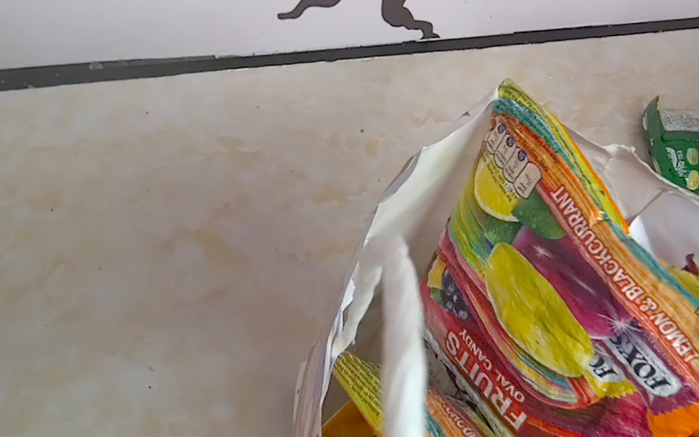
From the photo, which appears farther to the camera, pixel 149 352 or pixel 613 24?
pixel 613 24

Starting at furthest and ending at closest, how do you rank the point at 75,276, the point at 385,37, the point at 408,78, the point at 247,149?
the point at 385,37, the point at 408,78, the point at 247,149, the point at 75,276

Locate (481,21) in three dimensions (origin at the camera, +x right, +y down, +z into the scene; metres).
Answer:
(0.164, -0.230, 0.680)

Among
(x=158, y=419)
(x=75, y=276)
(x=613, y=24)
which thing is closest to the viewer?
(x=158, y=419)

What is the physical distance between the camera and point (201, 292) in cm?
44.9

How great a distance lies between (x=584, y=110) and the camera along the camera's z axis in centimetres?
60.8

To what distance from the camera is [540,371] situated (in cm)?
18.1

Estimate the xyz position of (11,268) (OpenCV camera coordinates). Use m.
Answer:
(-0.263, 0.035, 0.439)

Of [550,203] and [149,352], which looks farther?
[149,352]

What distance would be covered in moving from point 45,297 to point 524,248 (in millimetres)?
383

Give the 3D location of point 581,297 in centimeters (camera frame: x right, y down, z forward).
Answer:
(7.0, 2.2, 17.0)

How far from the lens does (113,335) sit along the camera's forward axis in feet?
1.389

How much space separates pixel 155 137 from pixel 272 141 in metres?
0.108

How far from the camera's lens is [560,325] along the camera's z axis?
175 mm

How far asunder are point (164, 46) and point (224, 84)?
0.082 metres

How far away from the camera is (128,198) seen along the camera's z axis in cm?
48.4

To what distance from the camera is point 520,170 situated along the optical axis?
0.189 meters

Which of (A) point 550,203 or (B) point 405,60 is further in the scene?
(B) point 405,60

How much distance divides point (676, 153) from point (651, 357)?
1.541 feet

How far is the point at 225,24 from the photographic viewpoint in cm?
58.4

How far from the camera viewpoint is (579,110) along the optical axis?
1.990ft

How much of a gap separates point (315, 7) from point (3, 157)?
1.091ft

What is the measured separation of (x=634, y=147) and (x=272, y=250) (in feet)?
1.295
